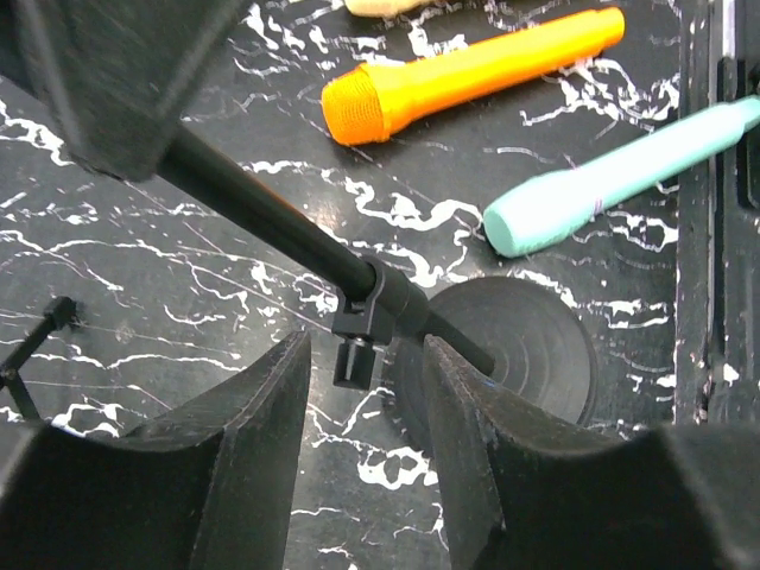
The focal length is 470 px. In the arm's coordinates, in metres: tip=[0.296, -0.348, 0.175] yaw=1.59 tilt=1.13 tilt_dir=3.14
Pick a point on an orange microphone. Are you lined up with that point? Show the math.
Orange microphone: at (371, 101)
Where the gripper would land if it went straight down: (365, 345)
Error right in the image ≈ 0.006 m
Error up in the image ≈ 0.170 m
Image right, in the arm's axes = (cos(yaw), sin(yaw)) = (cos(1.59), sin(1.59)) = (-0.019, 1.000)
Image up, in the arm's axes = (-sin(yaw), cos(yaw)) = (-1.000, -0.019)
Move = error right * image right + error up * image up = 0.006 * (-0.019, 1.000) + 0.170 * (-1.000, -0.019) = (-0.170, 0.003) m
Target = tip + move = (0.296, -0.348) + (-0.170, 0.003) = (0.126, -0.345) m
Distance to move = sqrt((-0.170)^2 + 0.003^2) = 0.170 m
Lined up (within 0.02 m)? 0.170 >= 0.02, so no
